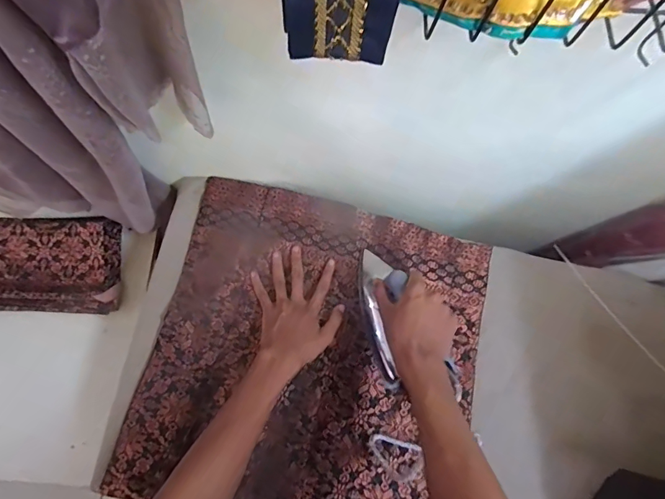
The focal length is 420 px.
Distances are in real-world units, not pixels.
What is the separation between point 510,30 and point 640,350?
646mm

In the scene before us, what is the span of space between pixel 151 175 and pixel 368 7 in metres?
0.571

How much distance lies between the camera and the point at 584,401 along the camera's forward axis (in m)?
0.656

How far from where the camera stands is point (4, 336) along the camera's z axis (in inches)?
38.31

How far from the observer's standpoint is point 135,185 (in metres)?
0.581

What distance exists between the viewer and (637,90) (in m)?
0.444

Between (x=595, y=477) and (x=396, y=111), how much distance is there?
0.593 metres

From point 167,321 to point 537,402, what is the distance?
0.557 m

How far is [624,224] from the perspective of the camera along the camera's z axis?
77.0cm

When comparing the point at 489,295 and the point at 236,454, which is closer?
the point at 236,454

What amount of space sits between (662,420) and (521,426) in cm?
22.2

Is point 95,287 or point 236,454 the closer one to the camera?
point 236,454

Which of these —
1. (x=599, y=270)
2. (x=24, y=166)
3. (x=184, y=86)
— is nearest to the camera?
(x=184, y=86)

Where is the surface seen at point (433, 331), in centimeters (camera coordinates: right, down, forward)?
(12.4, 10.2, 53.7)

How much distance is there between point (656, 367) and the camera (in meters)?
0.703

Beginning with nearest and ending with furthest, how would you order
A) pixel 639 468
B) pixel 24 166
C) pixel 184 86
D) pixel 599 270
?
pixel 184 86
pixel 24 166
pixel 639 468
pixel 599 270

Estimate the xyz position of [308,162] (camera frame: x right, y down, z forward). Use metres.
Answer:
(-0.044, -0.148, 0.711)

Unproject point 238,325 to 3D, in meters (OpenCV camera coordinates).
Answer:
(-0.145, 0.116, 0.623)

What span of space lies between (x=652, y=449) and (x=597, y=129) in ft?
1.577

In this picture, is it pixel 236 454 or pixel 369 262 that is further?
pixel 369 262

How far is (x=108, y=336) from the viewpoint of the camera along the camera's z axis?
2.382 feet

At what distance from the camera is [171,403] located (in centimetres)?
57.1

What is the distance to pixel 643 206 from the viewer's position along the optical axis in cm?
73.6
